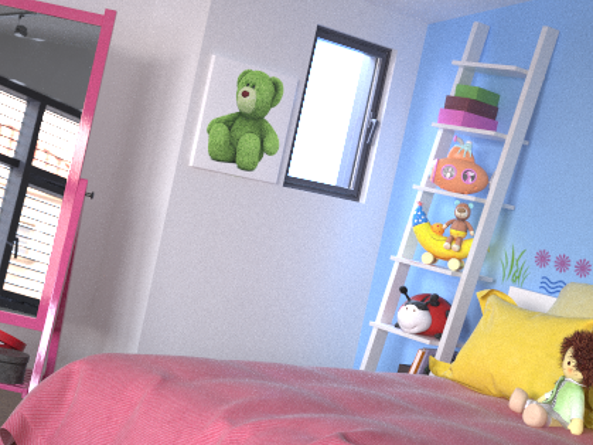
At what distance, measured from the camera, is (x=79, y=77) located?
4.34m

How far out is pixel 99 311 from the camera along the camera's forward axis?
16.7 feet

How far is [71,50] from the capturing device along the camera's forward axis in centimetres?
435

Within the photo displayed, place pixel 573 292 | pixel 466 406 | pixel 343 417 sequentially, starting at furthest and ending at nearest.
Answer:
pixel 573 292 > pixel 466 406 > pixel 343 417

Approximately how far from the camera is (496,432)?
139 inches

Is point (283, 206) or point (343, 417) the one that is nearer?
point (343, 417)

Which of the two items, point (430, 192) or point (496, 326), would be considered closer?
point (496, 326)

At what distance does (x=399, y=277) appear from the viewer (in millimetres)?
5250

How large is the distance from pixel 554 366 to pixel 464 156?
1250mm

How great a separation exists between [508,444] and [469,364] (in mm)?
902

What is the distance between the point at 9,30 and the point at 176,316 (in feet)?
4.34

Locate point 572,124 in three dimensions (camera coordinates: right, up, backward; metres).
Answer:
(1.09, 0.39, -5.00)

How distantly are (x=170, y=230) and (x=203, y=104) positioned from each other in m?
0.51

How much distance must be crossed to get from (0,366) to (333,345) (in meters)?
1.81

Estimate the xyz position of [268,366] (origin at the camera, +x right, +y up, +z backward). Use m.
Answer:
(-0.09, -0.44, -3.84)

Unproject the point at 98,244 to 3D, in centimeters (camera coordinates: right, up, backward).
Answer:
(-81, -9, -511)

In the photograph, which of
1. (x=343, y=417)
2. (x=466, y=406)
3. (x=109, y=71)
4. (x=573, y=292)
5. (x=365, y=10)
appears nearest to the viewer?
(x=343, y=417)

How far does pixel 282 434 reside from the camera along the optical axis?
304 cm

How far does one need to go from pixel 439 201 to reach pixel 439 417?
1926 mm

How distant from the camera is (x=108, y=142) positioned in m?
5.06

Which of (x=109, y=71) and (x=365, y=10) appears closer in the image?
(x=109, y=71)

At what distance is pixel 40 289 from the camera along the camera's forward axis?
430 cm

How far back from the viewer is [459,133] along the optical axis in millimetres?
5338
